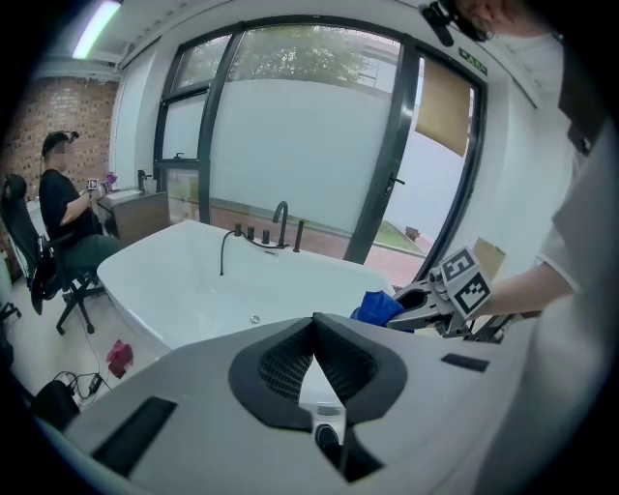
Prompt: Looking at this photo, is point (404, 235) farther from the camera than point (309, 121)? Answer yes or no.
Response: Yes

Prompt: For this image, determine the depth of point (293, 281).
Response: 84.0 cm

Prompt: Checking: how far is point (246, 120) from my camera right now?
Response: 91.0 cm

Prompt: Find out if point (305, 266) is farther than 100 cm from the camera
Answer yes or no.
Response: No

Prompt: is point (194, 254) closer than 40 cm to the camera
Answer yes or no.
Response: No

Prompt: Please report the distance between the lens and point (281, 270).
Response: 83.1 cm

